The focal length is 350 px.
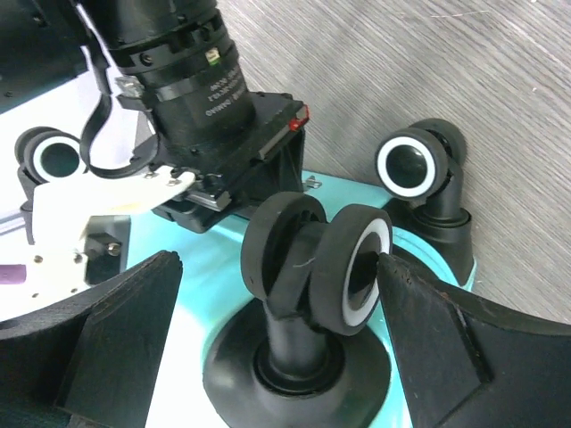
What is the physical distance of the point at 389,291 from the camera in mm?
131

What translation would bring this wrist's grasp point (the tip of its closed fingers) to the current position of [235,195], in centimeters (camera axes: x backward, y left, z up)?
(-4.9, 2.6, 3.0)

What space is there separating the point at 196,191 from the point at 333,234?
7.6cm

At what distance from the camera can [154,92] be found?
0.158 m

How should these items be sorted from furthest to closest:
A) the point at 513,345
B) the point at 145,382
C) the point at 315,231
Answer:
the point at 315,231
the point at 145,382
the point at 513,345

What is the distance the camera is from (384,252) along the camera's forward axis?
0.146m

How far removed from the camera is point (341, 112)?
0.325 metres

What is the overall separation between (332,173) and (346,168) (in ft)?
0.061

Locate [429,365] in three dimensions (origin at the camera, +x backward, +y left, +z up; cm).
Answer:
(-9.6, -3.9, -4.1)

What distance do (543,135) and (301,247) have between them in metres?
0.202

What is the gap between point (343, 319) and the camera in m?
0.132

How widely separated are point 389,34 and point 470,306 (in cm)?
24.8

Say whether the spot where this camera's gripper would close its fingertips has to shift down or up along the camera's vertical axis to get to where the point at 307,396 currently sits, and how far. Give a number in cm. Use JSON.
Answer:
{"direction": "down", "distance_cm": 6.0}

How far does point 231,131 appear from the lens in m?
0.180

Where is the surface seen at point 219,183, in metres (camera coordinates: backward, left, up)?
(-0.171, 0.032, 0.016)

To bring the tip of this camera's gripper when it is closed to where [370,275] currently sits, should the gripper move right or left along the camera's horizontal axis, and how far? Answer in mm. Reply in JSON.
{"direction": "right", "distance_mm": 39}

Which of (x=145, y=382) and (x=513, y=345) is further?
(x=145, y=382)

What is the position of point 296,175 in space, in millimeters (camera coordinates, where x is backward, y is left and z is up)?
(-253, -7, 29)

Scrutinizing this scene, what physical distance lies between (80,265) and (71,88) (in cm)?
48.4

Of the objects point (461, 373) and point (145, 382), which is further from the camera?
point (145, 382)

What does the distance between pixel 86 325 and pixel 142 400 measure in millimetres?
45

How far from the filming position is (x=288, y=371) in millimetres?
153

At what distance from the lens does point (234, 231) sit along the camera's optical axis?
23.8 centimetres

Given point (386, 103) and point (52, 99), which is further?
point (52, 99)

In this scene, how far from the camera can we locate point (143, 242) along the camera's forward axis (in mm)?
243

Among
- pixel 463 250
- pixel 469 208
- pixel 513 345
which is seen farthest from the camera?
pixel 469 208

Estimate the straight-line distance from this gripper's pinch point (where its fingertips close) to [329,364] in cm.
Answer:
5.5
